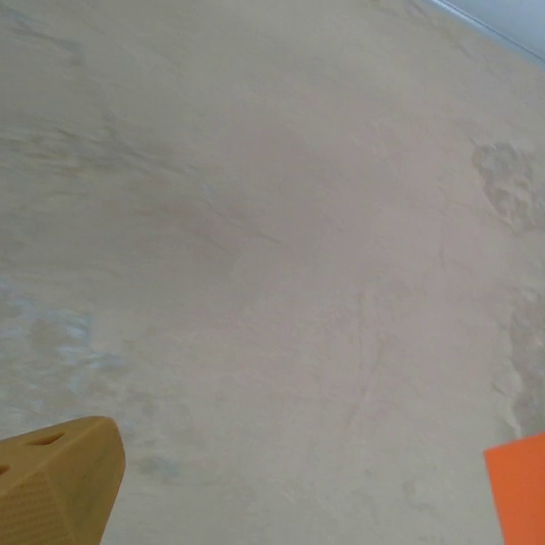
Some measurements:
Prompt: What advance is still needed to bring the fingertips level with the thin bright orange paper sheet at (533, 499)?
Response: About 118 millimetres

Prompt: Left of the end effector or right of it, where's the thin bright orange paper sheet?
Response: Right

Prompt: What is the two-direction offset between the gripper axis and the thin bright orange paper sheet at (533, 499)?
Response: Right 125 millimetres and down 181 millimetres

